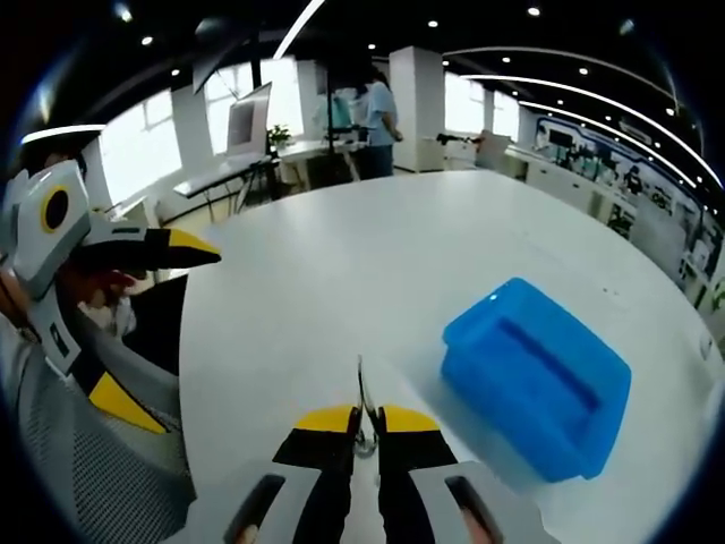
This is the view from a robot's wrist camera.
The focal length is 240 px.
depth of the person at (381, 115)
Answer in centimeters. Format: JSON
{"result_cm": 157.0}

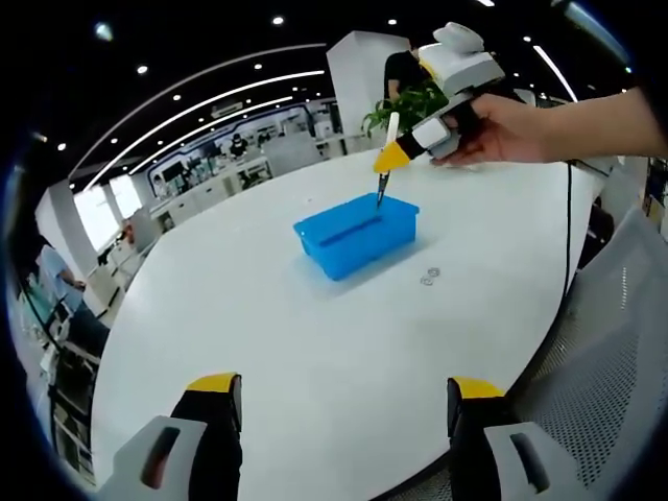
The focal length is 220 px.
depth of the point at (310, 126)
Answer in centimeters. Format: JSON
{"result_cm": 389.9}

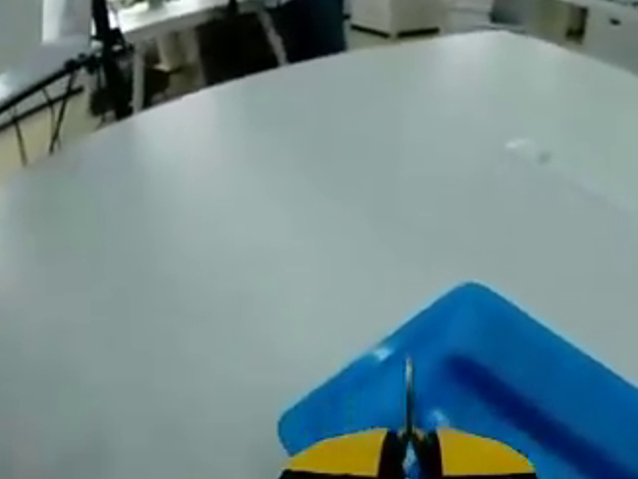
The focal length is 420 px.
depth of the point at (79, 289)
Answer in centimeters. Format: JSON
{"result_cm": 30.3}

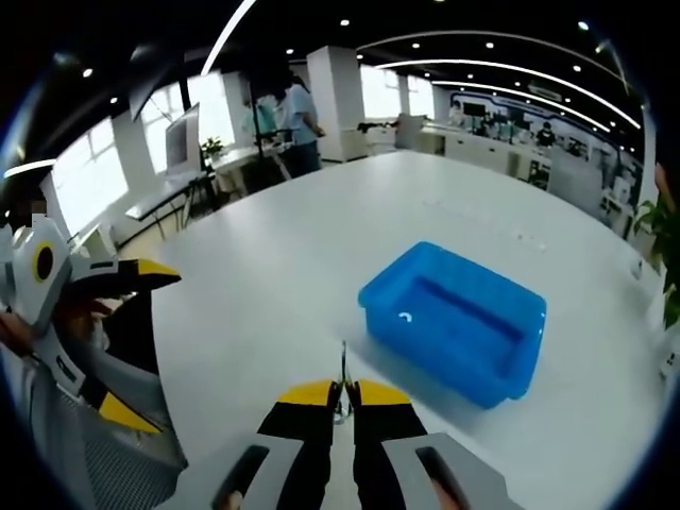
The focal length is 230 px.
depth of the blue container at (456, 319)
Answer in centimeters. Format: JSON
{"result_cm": 22.4}

